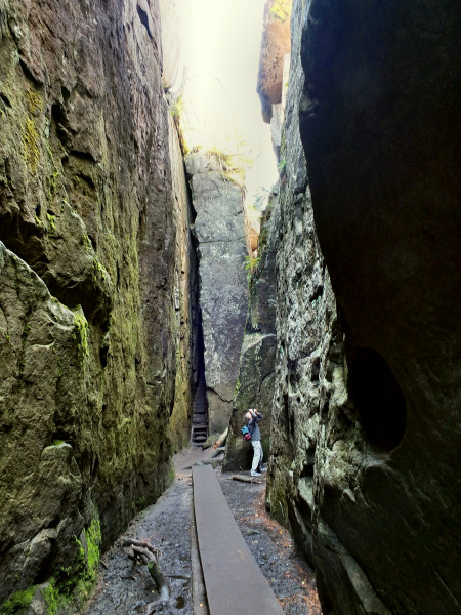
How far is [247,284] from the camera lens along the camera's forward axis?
18.7 meters

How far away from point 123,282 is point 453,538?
18.2 ft

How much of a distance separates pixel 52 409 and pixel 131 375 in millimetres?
3135

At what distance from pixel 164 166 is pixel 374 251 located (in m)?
9.26

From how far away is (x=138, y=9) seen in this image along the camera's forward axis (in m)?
9.03

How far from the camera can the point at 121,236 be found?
628 cm

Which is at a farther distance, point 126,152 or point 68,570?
point 126,152

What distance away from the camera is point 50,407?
322 centimetres

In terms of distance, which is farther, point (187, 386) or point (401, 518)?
point (187, 386)

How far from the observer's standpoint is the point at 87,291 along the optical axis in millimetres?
4145

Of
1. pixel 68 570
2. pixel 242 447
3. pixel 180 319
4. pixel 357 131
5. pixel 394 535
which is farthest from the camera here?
pixel 180 319

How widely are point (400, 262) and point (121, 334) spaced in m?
4.88

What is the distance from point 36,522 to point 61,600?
34.2 inches

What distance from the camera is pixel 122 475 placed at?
5.68 metres

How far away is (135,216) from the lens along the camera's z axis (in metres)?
7.55

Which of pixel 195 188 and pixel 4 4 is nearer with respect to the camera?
pixel 4 4

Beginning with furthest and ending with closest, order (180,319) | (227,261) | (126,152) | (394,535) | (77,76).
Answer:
(227,261) → (180,319) → (126,152) → (77,76) → (394,535)

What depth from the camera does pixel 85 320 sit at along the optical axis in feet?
13.4

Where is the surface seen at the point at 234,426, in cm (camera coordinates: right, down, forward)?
(9, 310, 1024)

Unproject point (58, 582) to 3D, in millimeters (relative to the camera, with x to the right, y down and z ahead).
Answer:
(-1431, 2294, 3283)

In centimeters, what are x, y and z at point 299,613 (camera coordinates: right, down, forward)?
(61, 268, 345)

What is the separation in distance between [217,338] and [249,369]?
22.9ft

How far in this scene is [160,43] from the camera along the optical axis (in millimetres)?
11078
